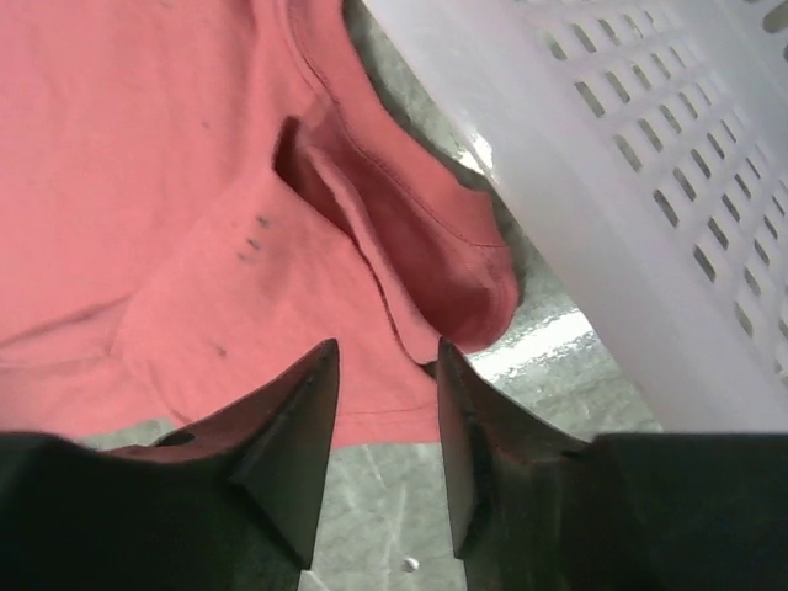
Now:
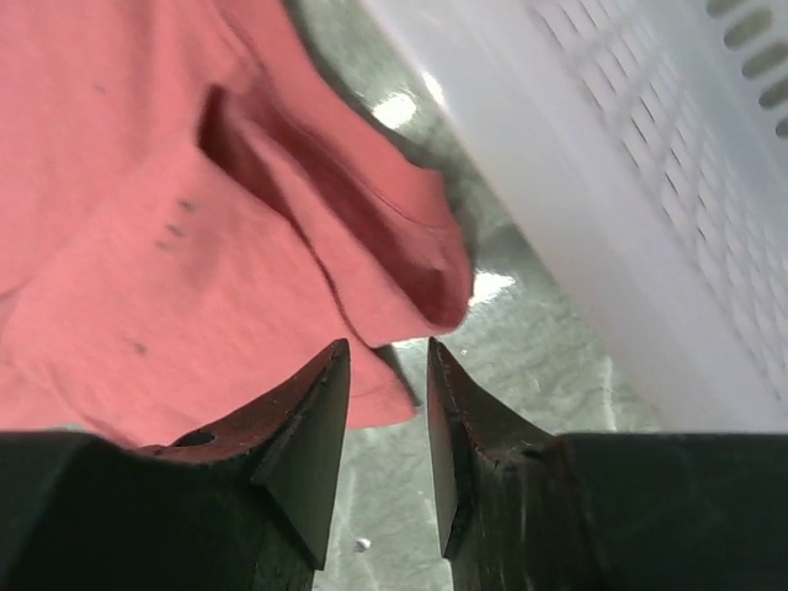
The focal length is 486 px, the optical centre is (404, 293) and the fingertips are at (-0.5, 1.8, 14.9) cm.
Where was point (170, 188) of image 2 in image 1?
[250, 207]
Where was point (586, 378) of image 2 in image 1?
[639, 408]
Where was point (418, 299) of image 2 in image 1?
[465, 315]
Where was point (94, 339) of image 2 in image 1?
[185, 341]
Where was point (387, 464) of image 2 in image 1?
[436, 482]
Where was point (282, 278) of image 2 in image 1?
[343, 292]
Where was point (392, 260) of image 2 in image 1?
[442, 277]
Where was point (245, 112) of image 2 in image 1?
[314, 141]
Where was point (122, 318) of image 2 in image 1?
[209, 323]
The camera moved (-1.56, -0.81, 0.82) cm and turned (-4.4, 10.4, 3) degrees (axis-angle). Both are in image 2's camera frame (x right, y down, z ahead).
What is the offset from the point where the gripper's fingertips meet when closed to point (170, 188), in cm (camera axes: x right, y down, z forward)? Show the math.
Same point in image 1: (250, 207)
Lens distortion: small
Corrected for the turn = (250, 207) rotated by (4.4, -10.4, -3) degrees = (136, 171)
Parallax in x = 136 − 170 = -34 px
Pixels from centre = 136 − 404 = -268 px
Depth = (focal length × move right − pixels from centre × move ahead) ÷ parallax = (486 × (-1.56) − (-268) × 0.82) ÷ (-34) = (-758.16 − (-219.76)) ÷ (-34) = -538.4 ÷ (-34) = 15.8 cm
Right of the camera = (x − centre x) × depth ÷ focal length = (170 − 404) × 15.8 ÷ 486 = -7.6 cm
Down from the camera = (y − centre y) × depth ÷ focal length = (188 − 293) × 15.8 ÷ 486 = -3.4 cm
Offset = (right, down, depth) − fingertips = (-7.6, -3.4, 15.8) − (-0.5, 1.8, 14.9) = (-7.1, -5.2, 0.9) cm
Would closing now pinch that exact spot? no
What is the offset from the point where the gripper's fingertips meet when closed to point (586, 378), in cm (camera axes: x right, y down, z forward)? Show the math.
Same point in image 1: (639, 408)
Lens distortion: small
Corrected for the turn = (639, 408) rotated by (4.4, -10.4, -3) degrees = (540, 354)
Parallax in x = 540 − 586 = -46 px
Pixels from centre = 540 − 404 = 136 px
Depth = (focal length × move right − pixels from centre × move ahead) ÷ parallax = (486 × (-1.56) − 136 × 0.82) ÷ (-46) = (-758.16 − 111.52) ÷ (-46) = -869.68 ÷ (-46) = 18.9 cm
Right of the camera ≈ 7.2 cm
Down from the camera ≈ 3.4 cm
Offset = (right, down, depth) − fingertips = (7.2, 3.4, 18.9) − (-0.5, 1.8, 14.9) = (7.7, 1.6, 4.0) cm
Would closing now pinch that exact spot? no
